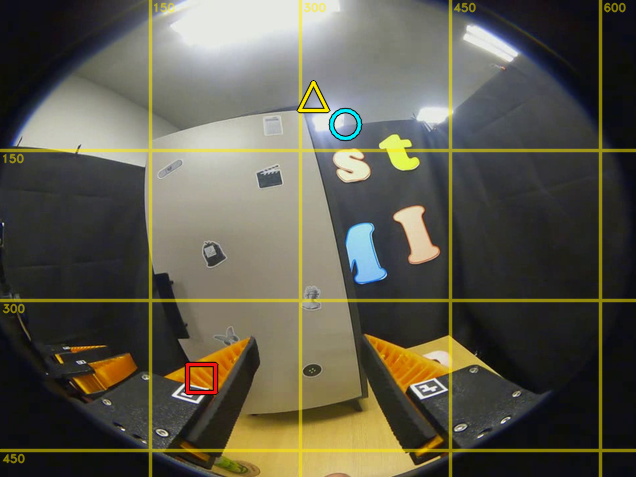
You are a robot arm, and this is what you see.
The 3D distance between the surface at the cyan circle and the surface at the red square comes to 1.292 metres.
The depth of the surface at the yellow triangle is 1.662 metres.
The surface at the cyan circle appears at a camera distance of 1.048 metres.
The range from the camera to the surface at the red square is 0.076 metres.
